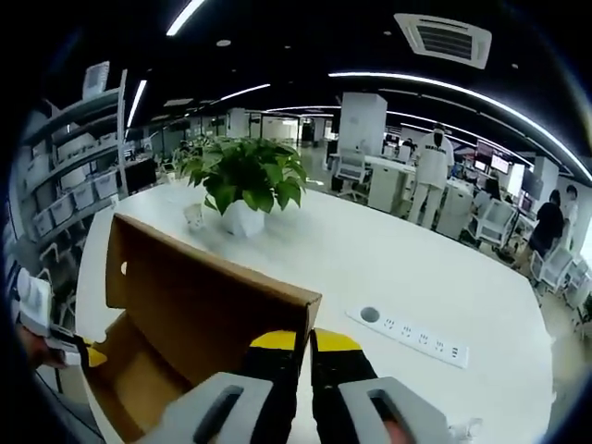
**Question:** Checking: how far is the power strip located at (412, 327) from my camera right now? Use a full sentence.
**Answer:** From where the picture was taken, the power strip located at (412, 327) is about 33 cm away.

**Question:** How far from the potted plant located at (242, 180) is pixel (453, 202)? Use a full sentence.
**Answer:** Pixel (453, 202) and the potted plant located at (242, 180) are 288 cm apart.

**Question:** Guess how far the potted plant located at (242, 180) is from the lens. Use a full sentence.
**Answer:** From where the picture was taken, the potted plant located at (242, 180) is about 48 cm away.

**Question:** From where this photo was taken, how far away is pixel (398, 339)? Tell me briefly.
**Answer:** From the lens, pixel (398, 339) is about 31 cm away.

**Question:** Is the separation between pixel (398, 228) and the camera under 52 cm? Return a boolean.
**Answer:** False

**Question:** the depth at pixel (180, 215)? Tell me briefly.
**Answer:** Along the camera's viewing axis, pixel (180, 215) is 71 cm out.

